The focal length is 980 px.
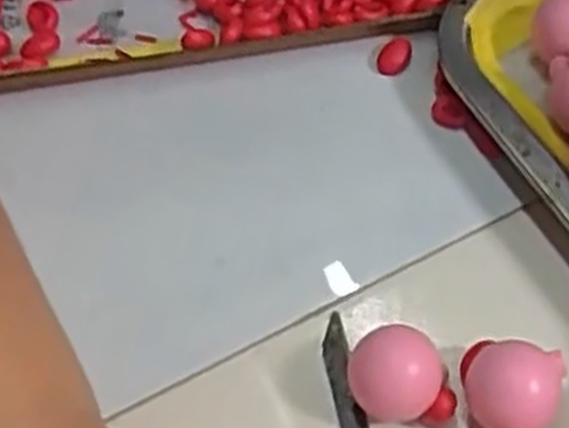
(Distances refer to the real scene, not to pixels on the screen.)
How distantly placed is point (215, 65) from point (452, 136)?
9.8cm

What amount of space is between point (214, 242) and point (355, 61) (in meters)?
0.093

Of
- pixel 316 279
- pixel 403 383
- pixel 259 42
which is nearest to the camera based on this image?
pixel 403 383

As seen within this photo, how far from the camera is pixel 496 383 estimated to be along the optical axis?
0.299 meters

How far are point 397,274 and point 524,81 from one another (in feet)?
0.316

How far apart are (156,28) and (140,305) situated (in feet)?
0.389

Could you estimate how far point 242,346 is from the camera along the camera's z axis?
345 millimetres

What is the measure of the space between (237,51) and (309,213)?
75 mm

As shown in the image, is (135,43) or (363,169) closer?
(363,169)

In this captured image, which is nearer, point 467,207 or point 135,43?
point 467,207

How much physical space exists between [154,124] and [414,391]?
156mm

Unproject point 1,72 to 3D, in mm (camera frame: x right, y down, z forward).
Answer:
(-111, -56, 406)

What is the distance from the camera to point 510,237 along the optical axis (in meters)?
0.348

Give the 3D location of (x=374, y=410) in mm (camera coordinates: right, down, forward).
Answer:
(29, 61, 311)

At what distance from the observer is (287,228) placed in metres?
0.365

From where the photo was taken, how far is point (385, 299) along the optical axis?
1.127 ft

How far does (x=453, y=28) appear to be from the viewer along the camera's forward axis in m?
0.380

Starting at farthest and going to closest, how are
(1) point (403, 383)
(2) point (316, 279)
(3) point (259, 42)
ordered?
(3) point (259, 42)
(2) point (316, 279)
(1) point (403, 383)

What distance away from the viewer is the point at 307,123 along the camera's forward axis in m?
0.383

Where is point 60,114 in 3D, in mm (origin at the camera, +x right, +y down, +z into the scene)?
(-87, -39, 400)

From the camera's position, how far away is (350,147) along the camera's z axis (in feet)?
1.238

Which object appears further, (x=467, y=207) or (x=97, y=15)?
(x=97, y=15)

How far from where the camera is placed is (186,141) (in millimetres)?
390
